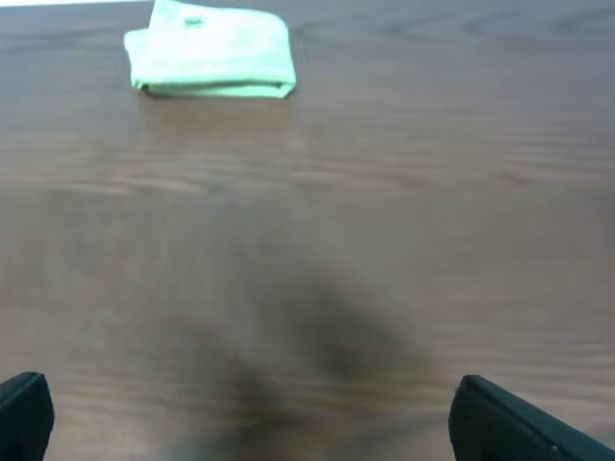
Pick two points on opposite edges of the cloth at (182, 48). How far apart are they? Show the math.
Actual size: about 16.4 cm
Edges: (125, 47), (289, 50)
Apparent size = sqrt((289 - 125)^2 + (50 - 47)^2) = 164 px
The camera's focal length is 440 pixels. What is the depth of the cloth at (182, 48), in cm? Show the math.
Depth = focal length * actual size / apparent size = 440 * 16.4 / 164 = 44.0 cm
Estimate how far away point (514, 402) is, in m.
0.08
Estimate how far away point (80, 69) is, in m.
0.47
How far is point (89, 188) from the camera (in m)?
0.36
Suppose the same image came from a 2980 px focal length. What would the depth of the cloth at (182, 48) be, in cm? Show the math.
Depth = focal length * actual size / apparent size = 2980 * 16.4 / 164 = 298.0 cm
